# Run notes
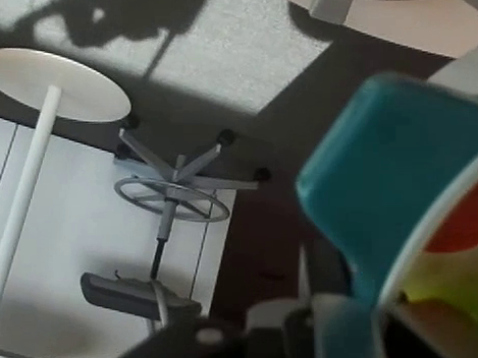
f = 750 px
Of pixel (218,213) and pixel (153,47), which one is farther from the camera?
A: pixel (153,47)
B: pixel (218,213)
B: pixel (218,213)
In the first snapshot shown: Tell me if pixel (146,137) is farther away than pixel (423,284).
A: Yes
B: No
A: Yes
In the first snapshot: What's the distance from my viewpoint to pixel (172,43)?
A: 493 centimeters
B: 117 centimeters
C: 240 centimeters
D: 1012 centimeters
C: 240 centimeters
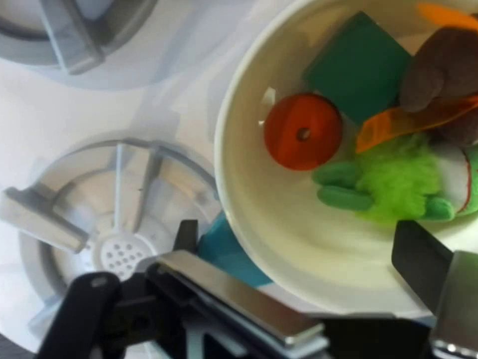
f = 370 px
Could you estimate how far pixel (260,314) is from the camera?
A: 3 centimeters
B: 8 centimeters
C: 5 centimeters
B: 8 centimeters
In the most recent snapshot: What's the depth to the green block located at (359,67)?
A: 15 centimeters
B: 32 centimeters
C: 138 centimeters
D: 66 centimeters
A: 15 centimeters
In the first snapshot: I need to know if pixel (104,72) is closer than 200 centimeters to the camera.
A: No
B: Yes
A: No
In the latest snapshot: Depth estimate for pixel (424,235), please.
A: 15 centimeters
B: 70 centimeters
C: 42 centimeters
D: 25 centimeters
A: 15 centimeters
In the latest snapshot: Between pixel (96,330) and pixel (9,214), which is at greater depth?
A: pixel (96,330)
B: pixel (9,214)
B: pixel (9,214)
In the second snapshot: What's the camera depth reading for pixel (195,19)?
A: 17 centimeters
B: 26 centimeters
A: 17 centimeters
